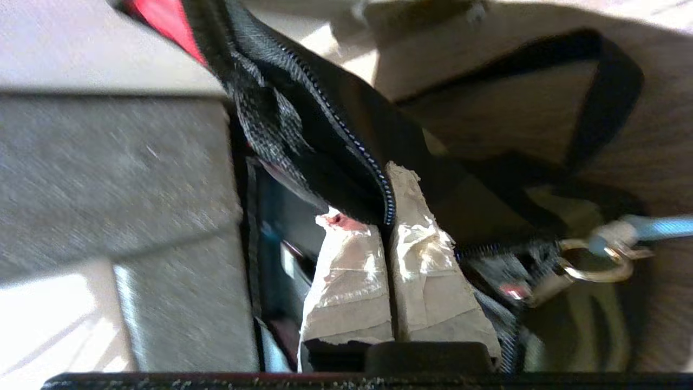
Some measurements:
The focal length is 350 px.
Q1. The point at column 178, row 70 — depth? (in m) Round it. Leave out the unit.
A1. 0.52

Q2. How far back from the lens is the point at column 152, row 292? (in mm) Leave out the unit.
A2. 638

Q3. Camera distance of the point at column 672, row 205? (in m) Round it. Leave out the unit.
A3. 0.22

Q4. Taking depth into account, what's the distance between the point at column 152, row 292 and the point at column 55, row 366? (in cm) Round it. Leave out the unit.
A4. 17

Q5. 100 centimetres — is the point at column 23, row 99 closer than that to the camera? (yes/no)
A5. yes

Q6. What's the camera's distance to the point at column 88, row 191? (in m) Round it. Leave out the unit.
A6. 0.55

